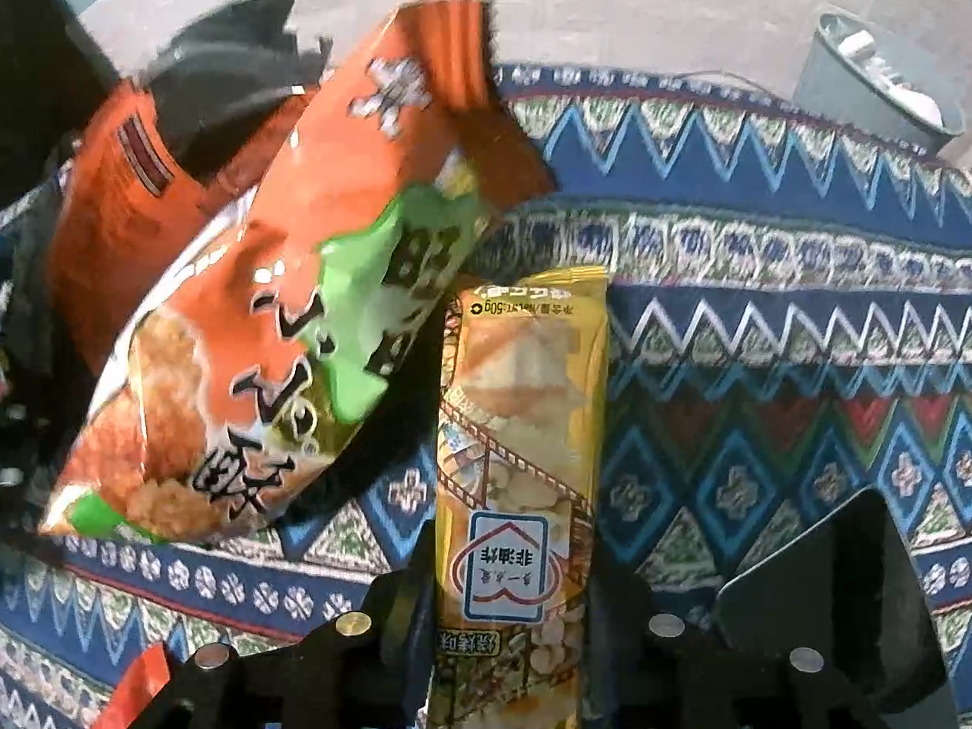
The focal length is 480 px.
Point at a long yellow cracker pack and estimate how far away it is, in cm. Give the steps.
Location: (523, 370)
Edges: (438, 589), (584, 598)
Apparent span = sqrt((584 - 438)^2 + (598 - 589)^2) = 146 px
True span ≈ 3.0 cm
Depth = focal length * true span / apparent span = 480 * 3.0 / 146 = 9.9 cm
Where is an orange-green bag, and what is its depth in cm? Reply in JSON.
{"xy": [276, 332], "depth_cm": 8.5}
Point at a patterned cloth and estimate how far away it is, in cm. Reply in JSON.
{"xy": [827, 322], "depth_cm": 13.9}
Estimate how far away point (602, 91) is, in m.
0.149
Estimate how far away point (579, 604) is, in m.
0.093
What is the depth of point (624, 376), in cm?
14.7
